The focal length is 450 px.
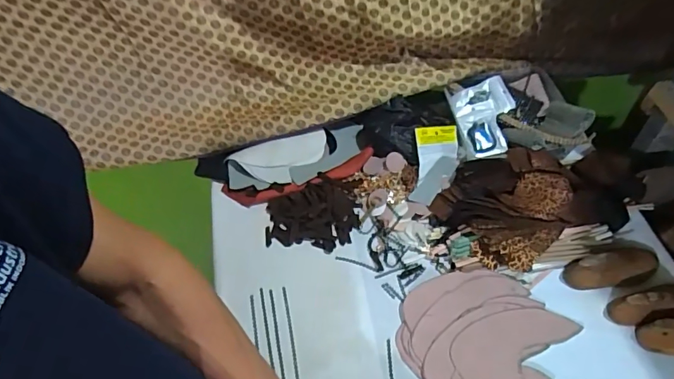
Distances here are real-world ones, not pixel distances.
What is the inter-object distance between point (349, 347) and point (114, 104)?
0.606 metres

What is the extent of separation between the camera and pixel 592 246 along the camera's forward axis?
67.2 cm

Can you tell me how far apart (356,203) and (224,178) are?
0.796 ft

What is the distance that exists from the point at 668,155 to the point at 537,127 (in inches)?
13.68

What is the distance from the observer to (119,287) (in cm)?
34.0

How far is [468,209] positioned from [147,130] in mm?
584

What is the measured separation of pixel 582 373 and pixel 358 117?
54.1 centimetres

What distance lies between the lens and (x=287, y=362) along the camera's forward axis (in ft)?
2.070

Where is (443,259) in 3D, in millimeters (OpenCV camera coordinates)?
(166, 110, 702)

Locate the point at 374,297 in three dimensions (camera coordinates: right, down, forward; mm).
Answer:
(57, 162, 678)

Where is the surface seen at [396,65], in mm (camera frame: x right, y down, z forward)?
(117, -244, 887)

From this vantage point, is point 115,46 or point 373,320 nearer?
point 373,320

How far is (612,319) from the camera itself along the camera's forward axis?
2.083 ft

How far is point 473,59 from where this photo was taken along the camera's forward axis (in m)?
0.908

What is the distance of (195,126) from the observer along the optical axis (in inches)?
32.95

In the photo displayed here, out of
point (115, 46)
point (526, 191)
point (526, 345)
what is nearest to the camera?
point (526, 345)

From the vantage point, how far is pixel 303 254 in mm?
727

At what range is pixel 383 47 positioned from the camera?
0.849m

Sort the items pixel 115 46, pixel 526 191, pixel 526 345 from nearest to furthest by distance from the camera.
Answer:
pixel 526 345 < pixel 526 191 < pixel 115 46

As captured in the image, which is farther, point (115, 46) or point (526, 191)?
point (115, 46)

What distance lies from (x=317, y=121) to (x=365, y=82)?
14.1 centimetres

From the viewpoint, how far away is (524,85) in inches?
34.13
